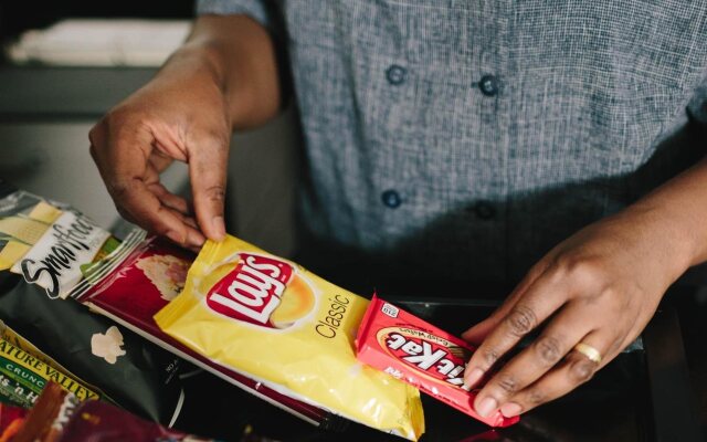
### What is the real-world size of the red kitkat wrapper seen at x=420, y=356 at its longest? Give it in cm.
9.8 cm.

